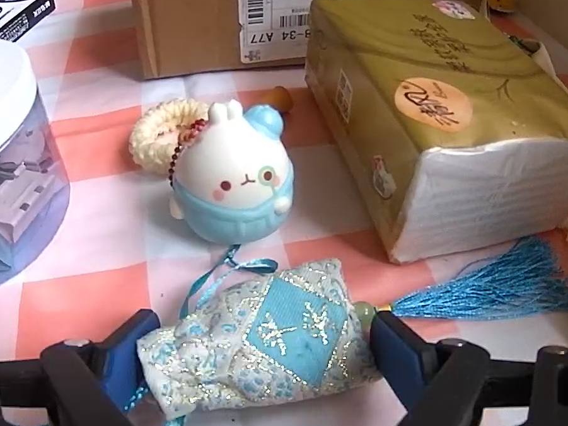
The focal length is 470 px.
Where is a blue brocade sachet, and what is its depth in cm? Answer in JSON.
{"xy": [273, 353], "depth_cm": 12.8}
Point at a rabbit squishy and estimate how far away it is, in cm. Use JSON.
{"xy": [234, 182], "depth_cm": 16.1}
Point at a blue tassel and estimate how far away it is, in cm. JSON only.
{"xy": [486, 289], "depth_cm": 17.4}
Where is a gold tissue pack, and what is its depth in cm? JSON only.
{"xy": [440, 113], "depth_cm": 15.5}
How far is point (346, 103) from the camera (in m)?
0.204
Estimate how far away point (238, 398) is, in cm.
12.6
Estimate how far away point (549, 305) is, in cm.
16.8
